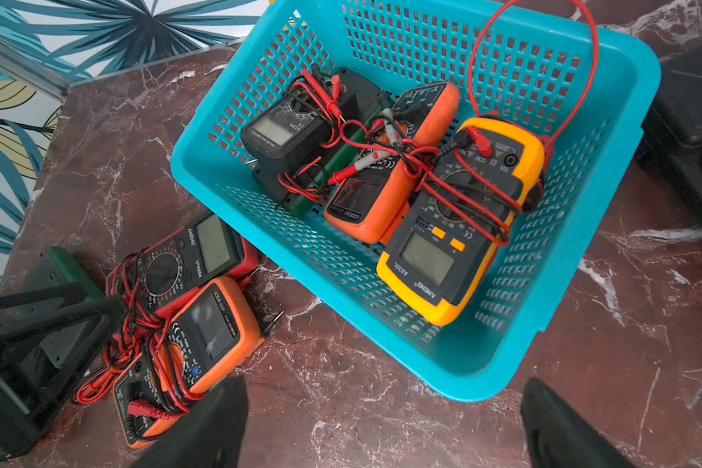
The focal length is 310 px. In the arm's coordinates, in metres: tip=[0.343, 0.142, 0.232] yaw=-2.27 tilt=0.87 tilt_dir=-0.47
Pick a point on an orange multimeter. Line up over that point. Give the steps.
Orange multimeter: pixel (216, 326)
Going straight down, the gripper lands at: (427, 370)
Error right in the picture ≈ -0.220 m
Error up in the picture ≈ 0.030 m
Picture right, in the arm's axes = (cos(yaw), sin(yaw)) = (cos(-2.27), sin(-2.27)) = (-0.644, -0.765)
Picture up, in the arm's axes = (-sin(yaw), cos(yaw)) = (0.765, -0.644)
Move = error right × picture right + error up × picture up = -0.220 × (-0.644, -0.765) + 0.030 × (0.765, -0.644) = (0.165, 0.149) m
Target = tip + move = (0.343, 0.142) + (0.165, 0.149) = (0.508, 0.291) m
Length of the move = √(0.165² + 0.149²) = 0.222 m
Already lined up (within 0.02 m)? 0.222 ≥ 0.02, so no
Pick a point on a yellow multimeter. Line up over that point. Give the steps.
Yellow multimeter: pixel (448, 250)
Going straight down, the gripper lands at: (427, 370)
Error right in the picture ≈ 0.018 m
Error up in the picture ≈ 0.073 m
Picture right, in the arm's axes = (cos(yaw), sin(yaw)) = (cos(-2.27), sin(-2.27)) = (-0.644, -0.765)
Picture up, in the arm's axes = (-sin(yaw), cos(yaw)) = (0.765, -0.644)
Move = error right × picture right + error up × picture up = 0.018 × (-0.644, -0.765) + 0.073 × (0.765, -0.644) = (0.044, -0.061) m
Target = tip + move = (0.343, 0.142) + (0.044, -0.061) = (0.387, 0.081) m
Length of the move = √(0.044² + (-0.061)²) = 0.075 m
Already lined up (within 0.02 m)? 0.075 ≥ 0.02, so no
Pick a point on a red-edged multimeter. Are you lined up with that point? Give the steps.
Red-edged multimeter: pixel (192, 255)
Going straight down, the gripper lands at: (427, 370)
Error right in the picture ≈ -0.276 m
Error up in the picture ≈ 0.104 m
Picture right, in the arm's axes = (cos(yaw), sin(yaw)) = (cos(-2.27), sin(-2.27)) = (-0.644, -0.765)
Picture up, in the arm's axes = (-sin(yaw), cos(yaw)) = (0.765, -0.644)
Move = error right × picture right + error up × picture up = -0.276 × (-0.644, -0.765) + 0.104 × (0.765, -0.644) = (0.257, 0.144) m
Target = tip + move = (0.343, 0.142) + (0.257, 0.144) = (0.600, 0.286) m
Length of the move = √(0.257² + 0.144²) = 0.295 m
Lined up (within 0.02 m)? 0.295 ≥ 0.02, so no
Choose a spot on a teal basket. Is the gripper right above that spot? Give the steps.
Teal basket: pixel (278, 65)
Going straight down, the gripper lands at: (427, 370)
Error right in the picture ≈ -0.157 m
Error up in the picture ≈ 0.291 m
Picture right, in the arm's axes = (cos(yaw), sin(yaw)) = (cos(-2.27), sin(-2.27)) = (-0.644, -0.765)
Picture up, in the arm's axes = (-sin(yaw), cos(yaw)) = (0.765, -0.644)
Move = error right × picture right + error up × picture up = -0.157 × (-0.644, -0.765) + 0.291 × (0.765, -0.644) = (0.324, -0.067) m
Target = tip + move = (0.343, 0.142) + (0.324, -0.067) = (0.667, 0.075) m
Length of the move = √(0.324² + (-0.067)²) = 0.331 m
Lined up (within 0.02 m)? 0.331 ≥ 0.02, so no
